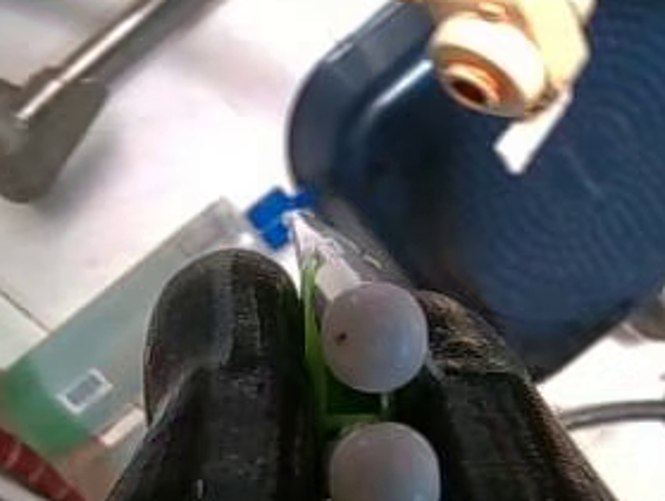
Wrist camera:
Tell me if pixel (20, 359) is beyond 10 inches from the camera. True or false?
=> True
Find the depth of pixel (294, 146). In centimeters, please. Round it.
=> The camera is separated from pixel (294, 146) by 56 centimeters.
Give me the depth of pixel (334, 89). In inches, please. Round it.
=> Pixel (334, 89) lies at roughly 21 inches from the camera.
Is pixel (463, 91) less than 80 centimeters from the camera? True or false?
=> True
